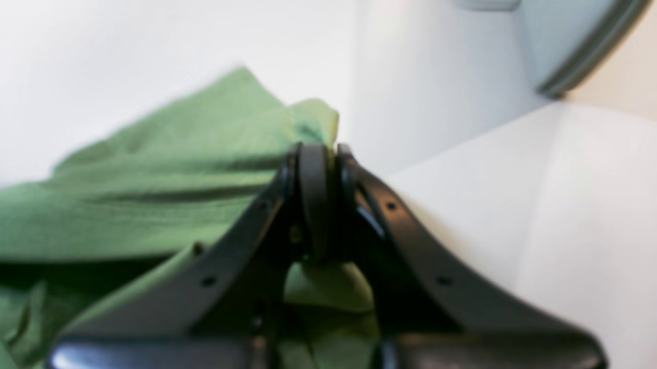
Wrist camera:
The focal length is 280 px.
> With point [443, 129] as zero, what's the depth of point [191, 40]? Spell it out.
Four centimetres.
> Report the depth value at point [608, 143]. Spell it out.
Twenty-two centimetres.
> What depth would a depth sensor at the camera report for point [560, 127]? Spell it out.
Twenty-three centimetres.
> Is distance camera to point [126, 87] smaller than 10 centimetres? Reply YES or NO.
NO.
